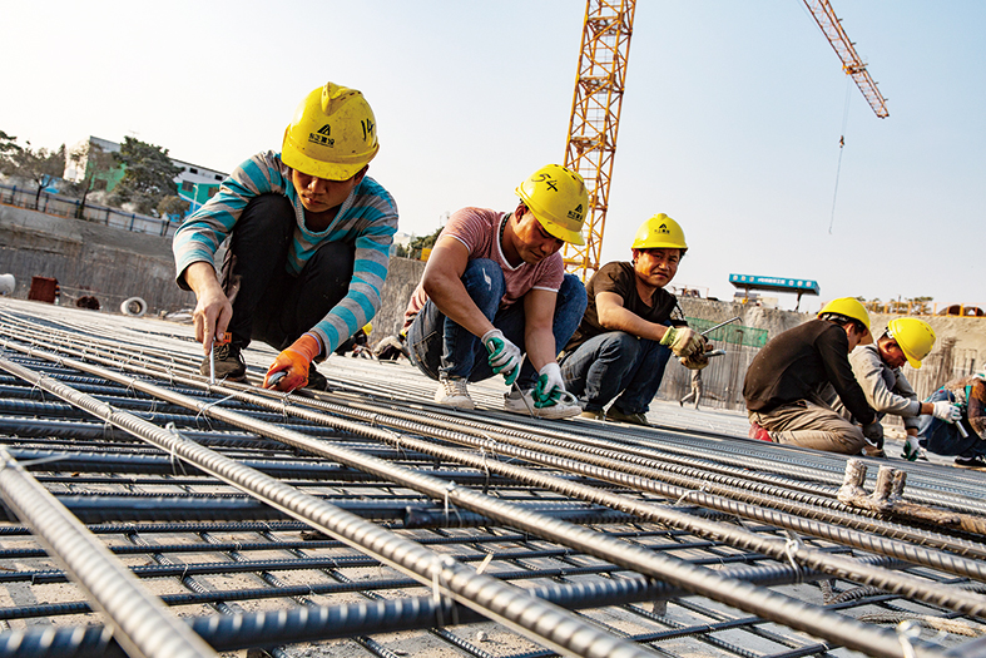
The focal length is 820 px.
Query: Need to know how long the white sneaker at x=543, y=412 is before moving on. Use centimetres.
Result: about 24.3 centimetres
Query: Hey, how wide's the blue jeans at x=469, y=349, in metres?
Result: about 0.440 metres
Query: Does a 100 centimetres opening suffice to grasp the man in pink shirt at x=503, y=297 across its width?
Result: yes
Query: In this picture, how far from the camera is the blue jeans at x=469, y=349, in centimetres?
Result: about 258.4 centimetres
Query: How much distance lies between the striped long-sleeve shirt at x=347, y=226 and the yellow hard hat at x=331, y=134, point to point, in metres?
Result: about 0.340 metres
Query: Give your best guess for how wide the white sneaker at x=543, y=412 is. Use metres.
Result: about 0.086 metres
